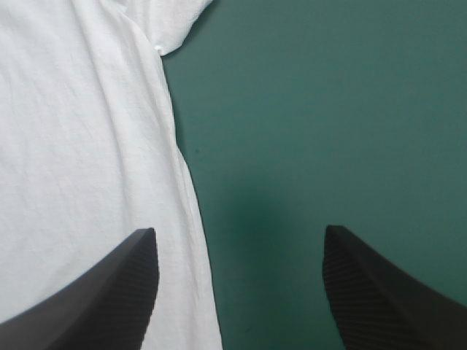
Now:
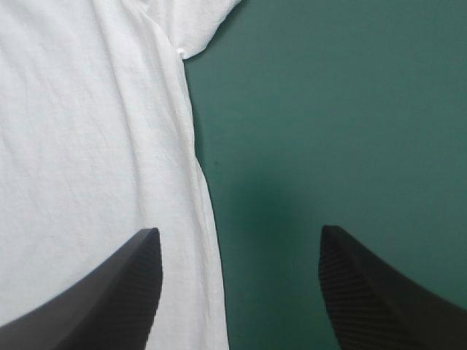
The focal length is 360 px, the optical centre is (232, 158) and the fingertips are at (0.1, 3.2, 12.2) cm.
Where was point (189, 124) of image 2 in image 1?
[169, 113]
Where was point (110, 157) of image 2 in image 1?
[95, 151]
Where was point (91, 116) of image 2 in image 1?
[75, 112]
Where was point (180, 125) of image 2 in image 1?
[161, 114]
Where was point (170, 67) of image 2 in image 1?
[149, 62]
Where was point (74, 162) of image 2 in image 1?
[60, 157]
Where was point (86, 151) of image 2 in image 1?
[71, 146]
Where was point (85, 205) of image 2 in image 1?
[72, 197]
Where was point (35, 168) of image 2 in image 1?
[22, 164]
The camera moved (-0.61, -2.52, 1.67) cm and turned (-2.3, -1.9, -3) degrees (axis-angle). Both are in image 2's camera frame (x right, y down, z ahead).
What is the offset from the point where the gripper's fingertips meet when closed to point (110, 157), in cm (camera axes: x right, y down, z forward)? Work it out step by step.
Match in image 1: (95, 151)
Lens distortion: small
With the camera's turn undone = (95, 151) rotated by (2.3, 1.9, 3) degrees = (109, 130)
Parallax in y = 130 − 157 = -27 px
Pixels from centre = 130 − 158 = -28 px
Depth = (focal length × move down − pixels from centre × move ahead) ÷ parallax = (360 × (-2.52) − (-28) × 1.67) ÷ (-27) = (-907.2 − (-46.76)) ÷ (-27) = -860.44 ÷ (-27) = 31.9 cm
Right of the camera = (x − centre x) × depth ÷ focal length = (110 − 232) × 31.9 ÷ 360 = -10.8 cm
Down from the camera = (y − centre y) × depth ÷ focal length = (157 − 158) × 31.9 ÷ 360 = -0.1 cm
From the fingertips = (right, down, depth) − fingertips = (-10.8, -0.1, 31.9) − (0.1, 3.2, 12.2) = (-10.9, -3.3, 19.7) cm
Would closing now pinch that exact spot? no
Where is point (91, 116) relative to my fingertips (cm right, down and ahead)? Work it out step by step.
Match in image 1: (75, 112)
Lens distortion: small
With the camera's turn undone = (75, 112) rotated by (2.3, 1.9, 3) degrees = (91, 90)
Parallax in y = 90 − 116 = -26 px
Pixels from centre = 90 − 158 = -68 px
Depth = (focal length × move down − pixels from centre × move ahead) ÷ parallax = (360 × (-2.52) − (-68) × 1.67) ÷ (-26) = (-907.2 − (-113.56)) ÷ (-26) = -793.64 ÷ (-26) = 30.5 cm
Right of the camera = (x − centre x) × depth ÷ focal length = (91 − 232) × 30.5 ÷ 360 = -11.9 cm
Down from the camera = (y − centre y) × depth ÷ focal length = (116 − 158) × 30.5 ÷ 360 = -3.6 cm
From the fingertips = (right, down, depth) − fingertips = (-11.9, -3.6, 30.5) − (0.1, 3.2, 12.2) = (-12.0, -6.8, 18.3) cm
Would closing now pinch that exact spot? no
